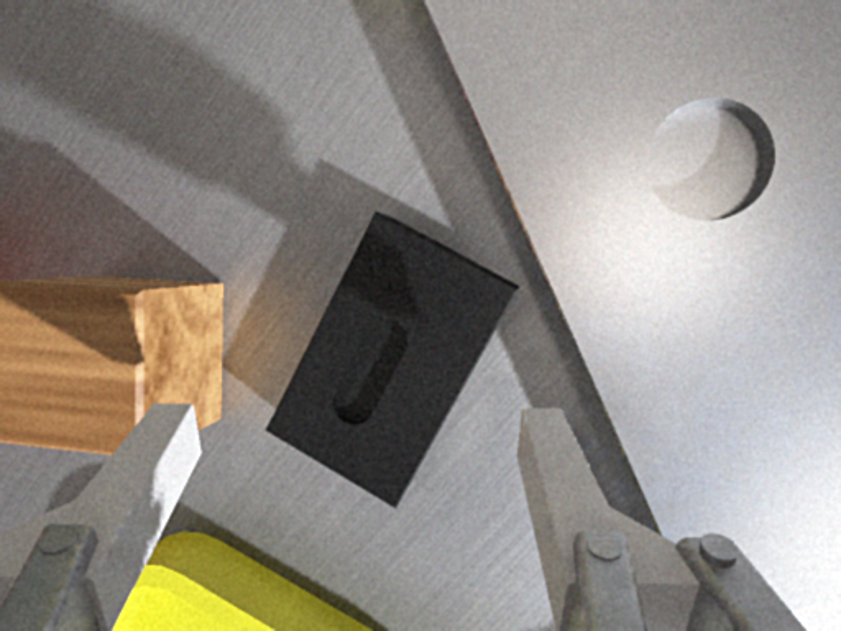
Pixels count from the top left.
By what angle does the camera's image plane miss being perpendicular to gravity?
Around 11 degrees.
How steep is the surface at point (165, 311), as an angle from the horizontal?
Around 90 degrees.
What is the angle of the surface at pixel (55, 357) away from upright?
Around 90 degrees.
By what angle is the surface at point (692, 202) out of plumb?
Around 90 degrees.
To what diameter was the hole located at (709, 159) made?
Around 1 inch.
